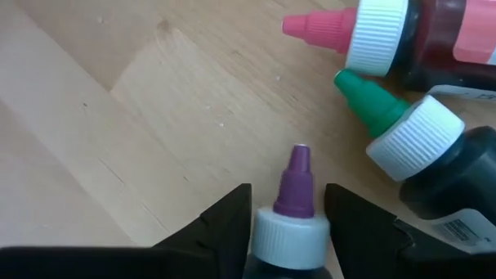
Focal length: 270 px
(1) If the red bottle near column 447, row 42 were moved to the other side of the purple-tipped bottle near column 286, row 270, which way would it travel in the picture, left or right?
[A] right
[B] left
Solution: B
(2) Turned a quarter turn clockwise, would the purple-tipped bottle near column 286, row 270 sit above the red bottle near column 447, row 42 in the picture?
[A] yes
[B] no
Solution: A
